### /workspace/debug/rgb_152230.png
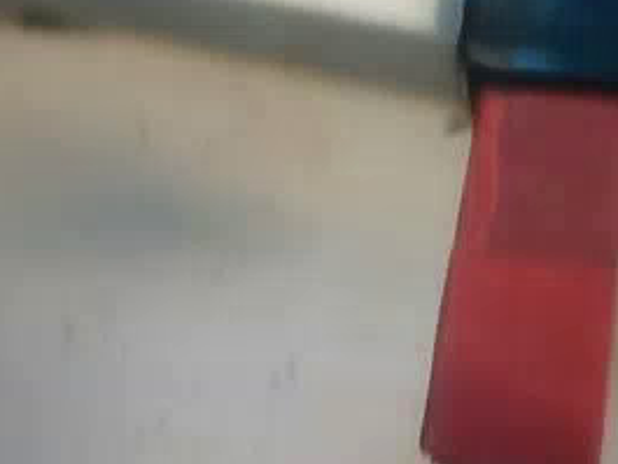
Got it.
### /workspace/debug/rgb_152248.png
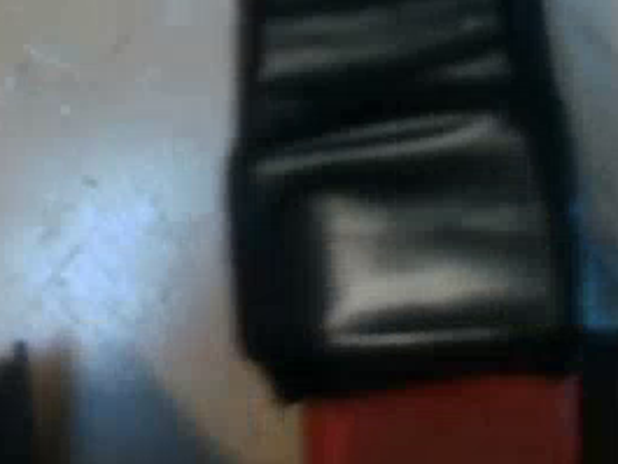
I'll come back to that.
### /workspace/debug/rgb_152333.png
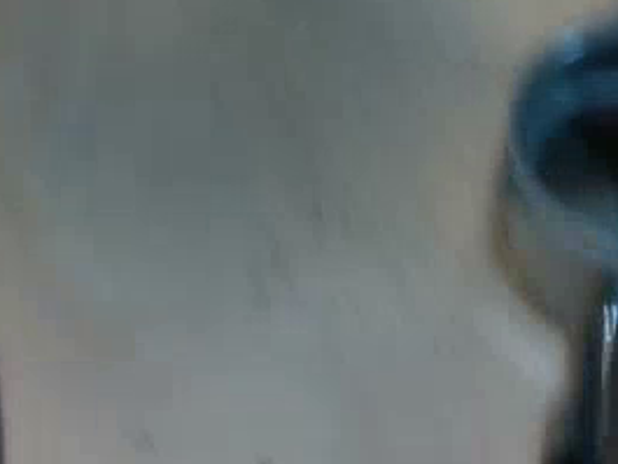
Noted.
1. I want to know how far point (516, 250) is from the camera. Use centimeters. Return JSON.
{"estimate_cm": 32.0}
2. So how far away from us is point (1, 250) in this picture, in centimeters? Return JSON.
{"estimate_cm": 33.0}
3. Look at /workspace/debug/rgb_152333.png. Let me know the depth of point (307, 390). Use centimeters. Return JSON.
{"estimate_cm": 32.0}
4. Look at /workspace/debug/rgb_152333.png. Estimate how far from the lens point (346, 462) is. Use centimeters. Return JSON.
{"estimate_cm": 31.4}
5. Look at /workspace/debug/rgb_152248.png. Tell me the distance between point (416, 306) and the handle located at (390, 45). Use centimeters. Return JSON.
{"estimate_cm": 1.9}
